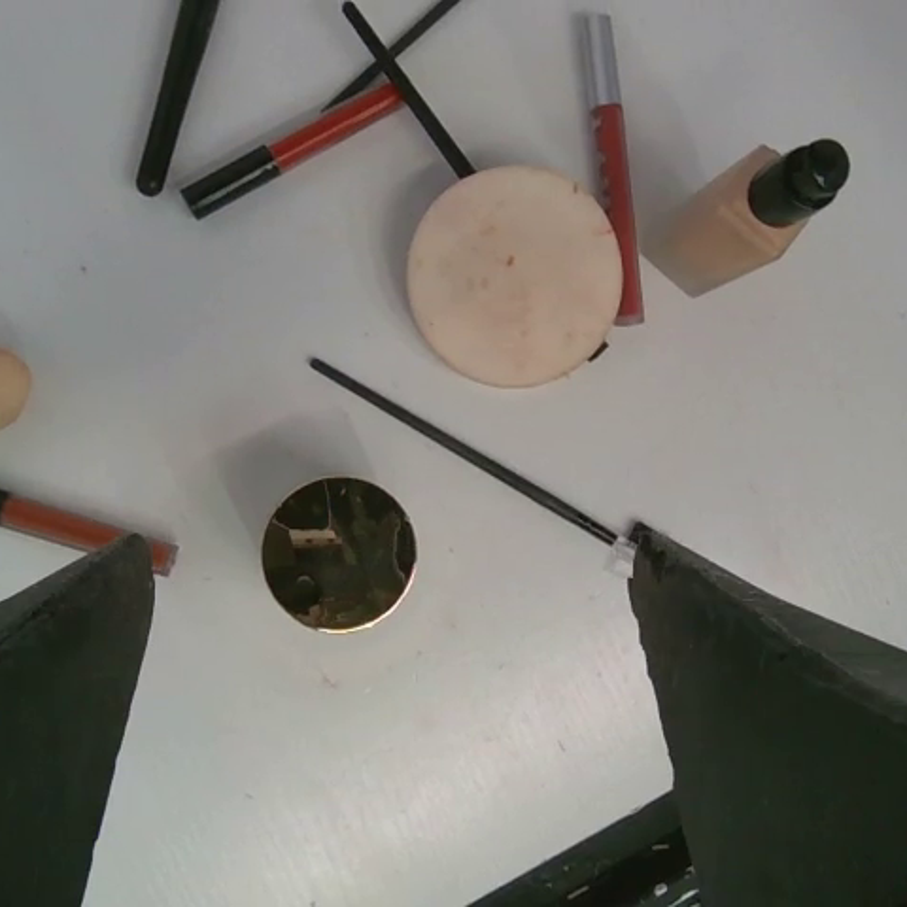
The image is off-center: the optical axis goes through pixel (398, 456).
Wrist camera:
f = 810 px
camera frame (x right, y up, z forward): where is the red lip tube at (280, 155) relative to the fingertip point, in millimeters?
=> (-45, 137, 171)
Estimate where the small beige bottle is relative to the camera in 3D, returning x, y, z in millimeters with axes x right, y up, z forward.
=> (122, 83, 291)
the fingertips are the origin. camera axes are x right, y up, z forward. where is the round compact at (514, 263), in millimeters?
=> (48, 95, 174)
